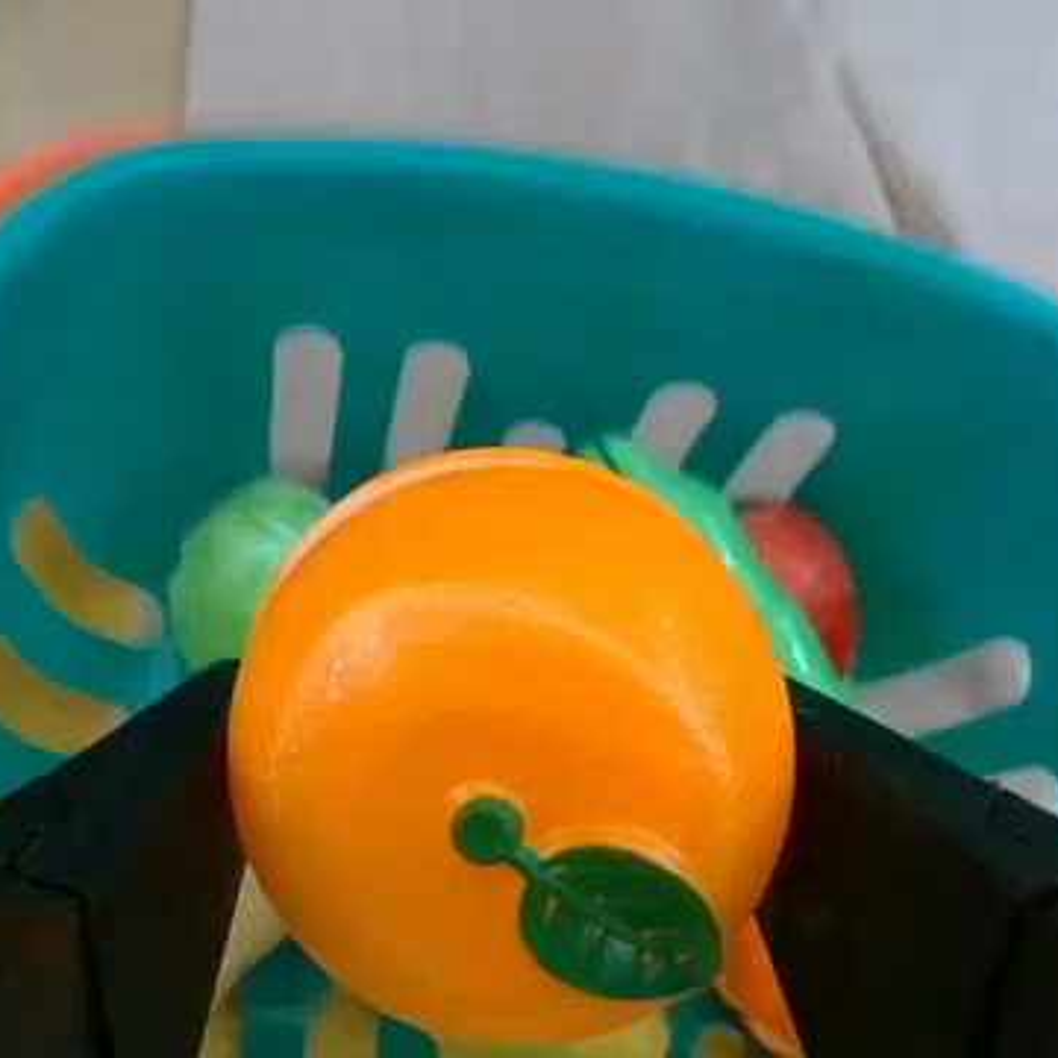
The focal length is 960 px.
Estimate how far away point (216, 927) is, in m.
0.09
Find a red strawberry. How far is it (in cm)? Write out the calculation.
Location: (797, 548)
Edges: (765, 503), (857, 636)
Apparent size = √((857 − 765)² + (636 − 503)²) = 162 px
Physical size ≈ 3.4 cm
Depth = focal length × physical size ÷ apparent size = 960 × 3.4 ÷ 162 = 20.1 cm
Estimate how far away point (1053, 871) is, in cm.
6.2
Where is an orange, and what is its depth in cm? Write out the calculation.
Location: (509, 642)
Edges: (230, 746), (792, 746)
Apparent size = 792 − 230 = 562 px
Physical size ≈ 4.8 cm
Depth = focal length × physical size ÷ apparent size = 960 × 4.8 ÷ 562 = 8.2 cm
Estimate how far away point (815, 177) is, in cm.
31.8
